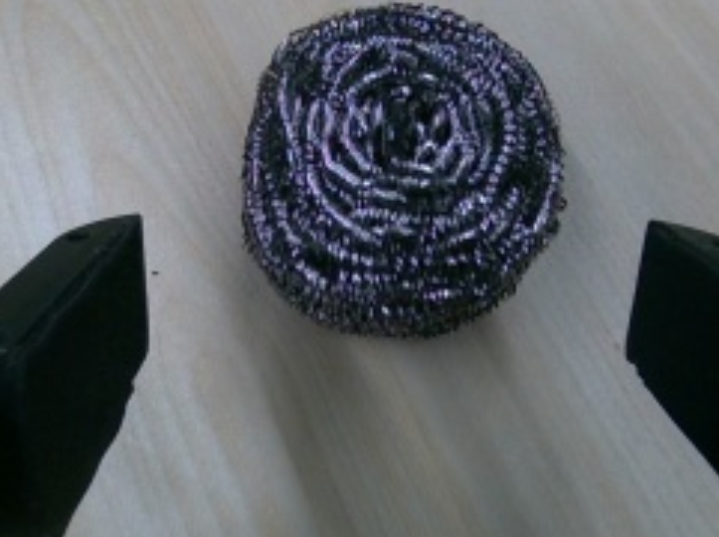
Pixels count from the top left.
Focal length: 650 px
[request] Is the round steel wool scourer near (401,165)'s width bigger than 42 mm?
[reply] Yes
